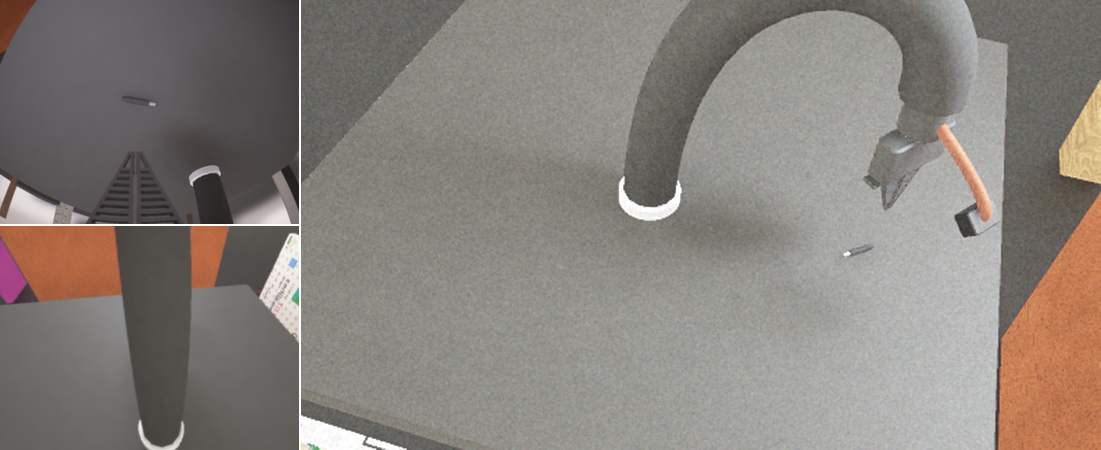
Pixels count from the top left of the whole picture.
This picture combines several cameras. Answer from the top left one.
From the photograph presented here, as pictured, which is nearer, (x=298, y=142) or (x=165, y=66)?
(x=165, y=66)

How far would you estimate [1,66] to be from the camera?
0.490ft

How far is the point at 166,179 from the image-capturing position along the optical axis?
384 mm

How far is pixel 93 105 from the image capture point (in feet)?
0.707

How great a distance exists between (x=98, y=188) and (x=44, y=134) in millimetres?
247

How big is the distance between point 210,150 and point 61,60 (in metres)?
0.331

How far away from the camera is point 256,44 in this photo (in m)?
0.173

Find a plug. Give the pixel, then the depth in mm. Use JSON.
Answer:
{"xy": [137, 101], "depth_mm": 208}

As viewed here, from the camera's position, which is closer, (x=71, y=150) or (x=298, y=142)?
(x=71, y=150)

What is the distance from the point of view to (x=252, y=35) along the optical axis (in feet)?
0.541

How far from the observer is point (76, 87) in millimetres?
194

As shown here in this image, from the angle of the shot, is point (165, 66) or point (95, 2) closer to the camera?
point (95, 2)

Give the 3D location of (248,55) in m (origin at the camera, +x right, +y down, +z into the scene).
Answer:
(0.152, -0.083, 0.185)

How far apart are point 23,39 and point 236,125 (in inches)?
15.51

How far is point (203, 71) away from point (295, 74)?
0.239 metres

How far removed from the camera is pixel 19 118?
0.215m

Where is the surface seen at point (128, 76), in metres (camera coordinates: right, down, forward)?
(-0.027, -0.046, 0.193)

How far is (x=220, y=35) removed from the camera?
0.543 feet
